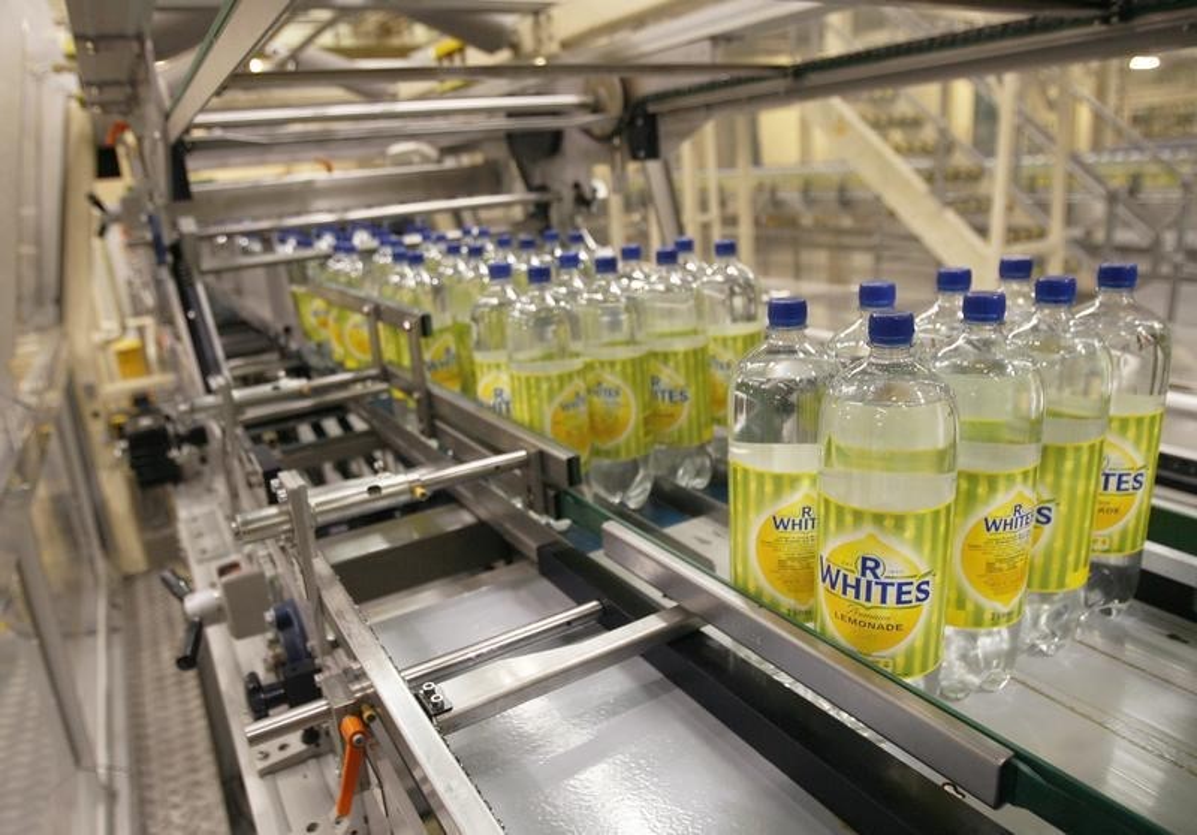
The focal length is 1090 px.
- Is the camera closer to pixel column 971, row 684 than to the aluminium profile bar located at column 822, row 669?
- no
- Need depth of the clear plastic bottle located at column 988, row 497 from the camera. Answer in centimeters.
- 98.1 cm
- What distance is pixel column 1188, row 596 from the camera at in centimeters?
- 118.3 cm
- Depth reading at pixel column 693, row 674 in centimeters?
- 118.7 cm
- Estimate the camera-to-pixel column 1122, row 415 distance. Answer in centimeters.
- 111.6 cm
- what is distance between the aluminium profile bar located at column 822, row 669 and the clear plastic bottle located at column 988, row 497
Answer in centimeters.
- 22.0 cm
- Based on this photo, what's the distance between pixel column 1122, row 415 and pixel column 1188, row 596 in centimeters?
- 23.1 cm
